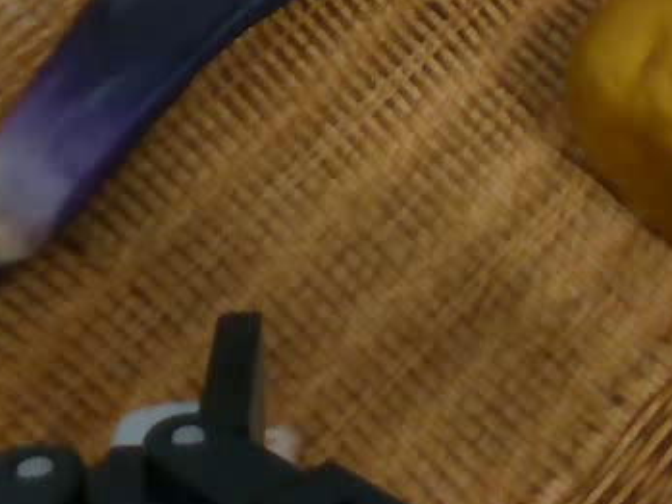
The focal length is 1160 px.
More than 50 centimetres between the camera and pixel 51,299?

No.

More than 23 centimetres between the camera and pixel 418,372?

Yes.

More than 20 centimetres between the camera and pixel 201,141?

Yes.

